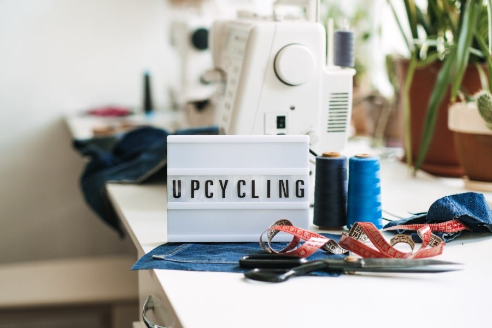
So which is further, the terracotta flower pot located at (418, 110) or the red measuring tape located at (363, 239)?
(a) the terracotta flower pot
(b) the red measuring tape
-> a
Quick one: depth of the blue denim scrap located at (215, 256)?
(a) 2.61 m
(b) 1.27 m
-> b
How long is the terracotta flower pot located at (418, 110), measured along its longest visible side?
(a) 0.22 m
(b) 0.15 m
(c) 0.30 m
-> a
